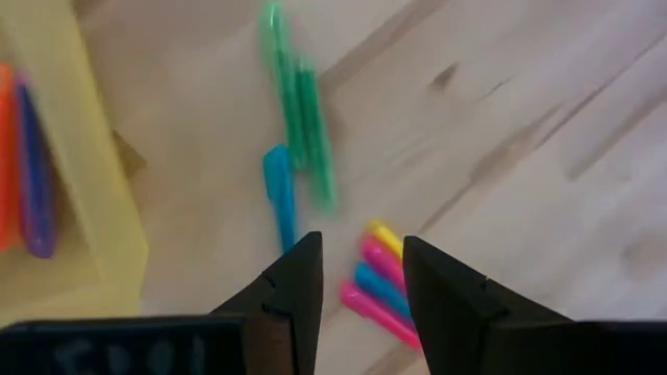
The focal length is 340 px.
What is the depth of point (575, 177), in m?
0.251
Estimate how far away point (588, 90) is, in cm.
23.7
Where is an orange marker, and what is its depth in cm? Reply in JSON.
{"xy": [13, 180], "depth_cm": 15.8}
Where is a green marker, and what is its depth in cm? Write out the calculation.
Position in the image: (323, 178)
Opposite edges: (306, 61), (327, 210)
Size in pixels = √((327 − 306)² + (210 − 61)²) = 150 px
True size ≈ 8.7 cm
Distance from the camera = focal length × true size ÷ size in pixels = 340 × 8.7 ÷ 150 = 19.7 cm
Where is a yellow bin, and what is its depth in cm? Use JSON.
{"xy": [81, 284], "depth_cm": 17.9}
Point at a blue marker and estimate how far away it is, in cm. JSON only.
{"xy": [276, 159], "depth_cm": 19.0}
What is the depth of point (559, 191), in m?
0.250
